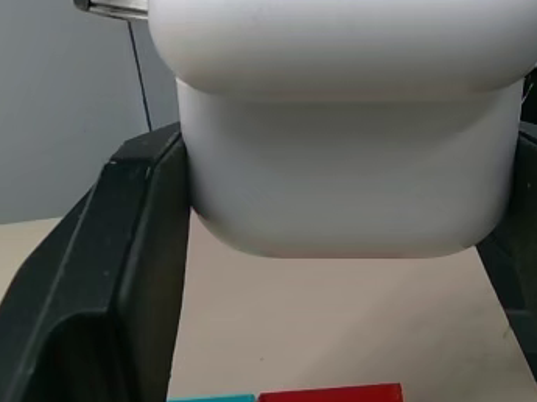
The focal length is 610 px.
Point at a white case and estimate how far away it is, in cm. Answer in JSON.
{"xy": [354, 100], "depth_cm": 7.7}
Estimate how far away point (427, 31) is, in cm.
7.0
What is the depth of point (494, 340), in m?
0.370
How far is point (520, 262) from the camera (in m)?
0.085
